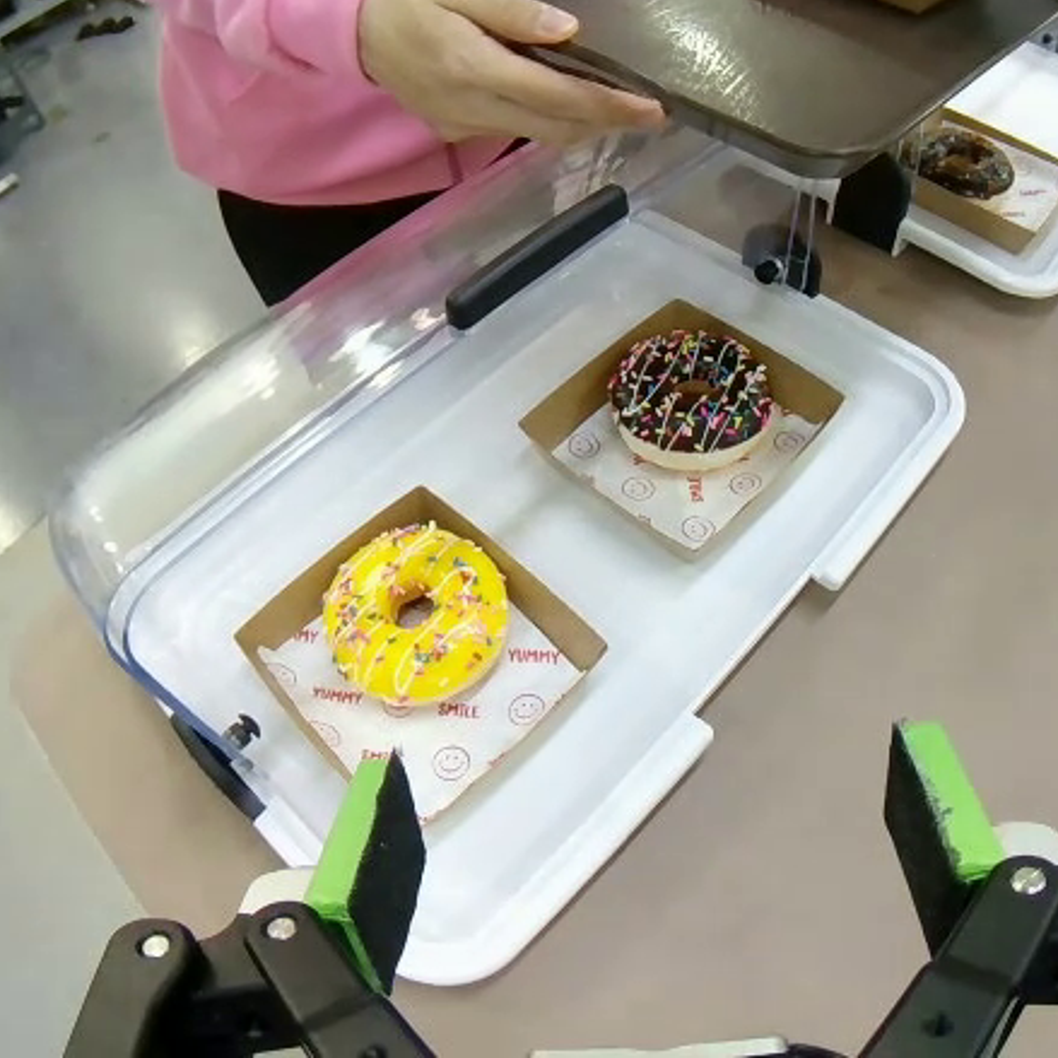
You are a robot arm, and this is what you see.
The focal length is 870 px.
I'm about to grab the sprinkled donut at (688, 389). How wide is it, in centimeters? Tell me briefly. The sprinkled donut at (688, 389) has a width of 9.0 cm.
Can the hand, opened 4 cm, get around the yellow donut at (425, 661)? no
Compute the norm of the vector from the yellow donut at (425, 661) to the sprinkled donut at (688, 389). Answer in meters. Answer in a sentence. Between the yellow donut at (425, 661) and the sprinkled donut at (688, 389), the distance is 0.208 m.
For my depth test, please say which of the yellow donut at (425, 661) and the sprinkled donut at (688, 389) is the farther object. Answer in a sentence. In terms of distance to the camera, between the yellow donut at (425, 661) and the sprinkled donut at (688, 389) the larger belongs to the sprinkled donut.
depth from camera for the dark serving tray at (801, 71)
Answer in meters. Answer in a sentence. Looking through the camera, the dark serving tray at (801, 71) is about 0.387 m away.
